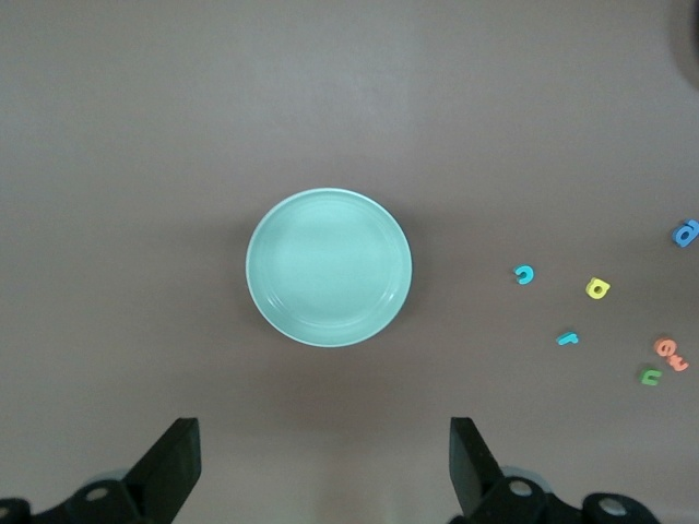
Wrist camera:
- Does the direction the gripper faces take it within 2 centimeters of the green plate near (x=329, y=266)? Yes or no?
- No.
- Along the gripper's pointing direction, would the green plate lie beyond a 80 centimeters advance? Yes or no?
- No.
